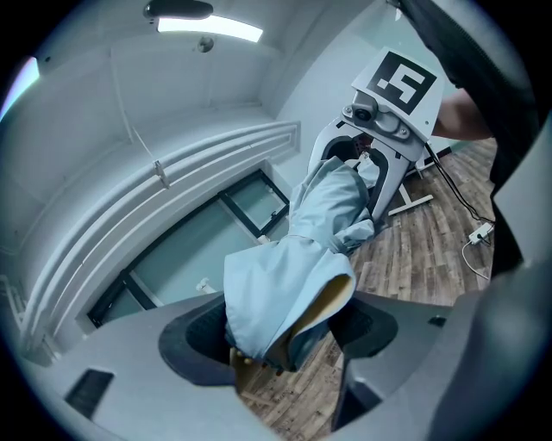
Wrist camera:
[request] For the log: distance between the blue fabric @ [290, 283] and point [294, 158], in m? Round it.
[reply] Around 2.8 m.
[request] is point [294, 158] behind point [233, 324] depth-wise
Return a boolean.
[reply] True
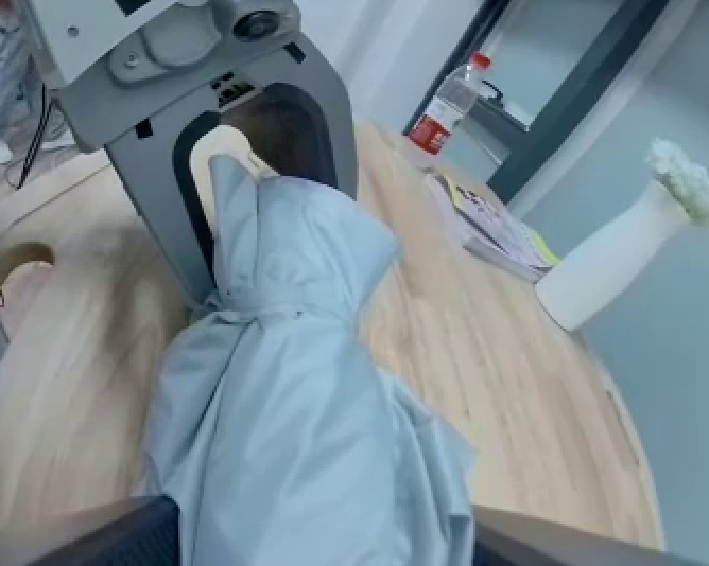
[request] is point [468, 134] behind point [200, 433] depth-wise
Return a boolean.
[reply] True
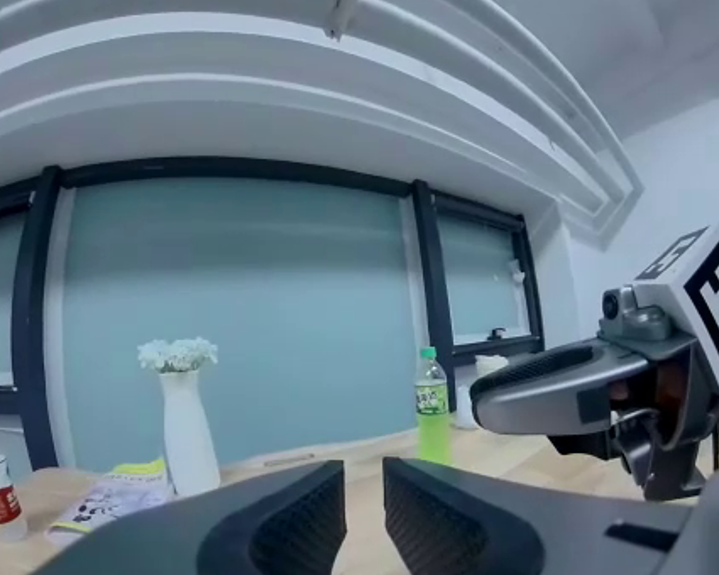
[request] is point [220, 268] behind point [574, 325] depth-wise
Return a boolean.
[reply] False
